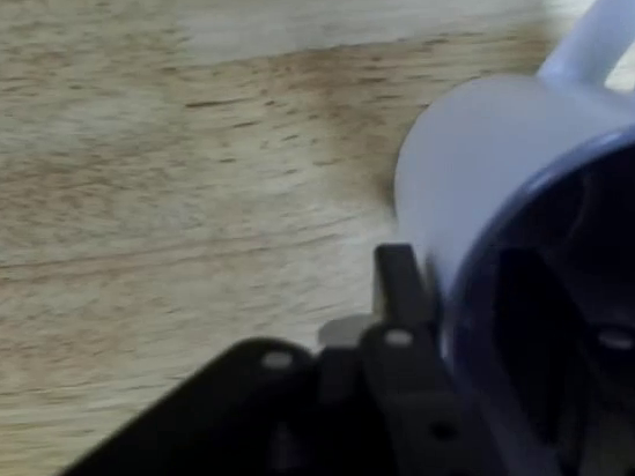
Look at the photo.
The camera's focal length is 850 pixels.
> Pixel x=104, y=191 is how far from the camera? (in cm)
27.2
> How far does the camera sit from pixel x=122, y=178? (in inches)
10.7
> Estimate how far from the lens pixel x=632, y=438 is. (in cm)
10.2
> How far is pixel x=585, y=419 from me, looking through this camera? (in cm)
12.5
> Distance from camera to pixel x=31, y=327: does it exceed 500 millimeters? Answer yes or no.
No
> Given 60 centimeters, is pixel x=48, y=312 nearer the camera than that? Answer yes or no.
Yes
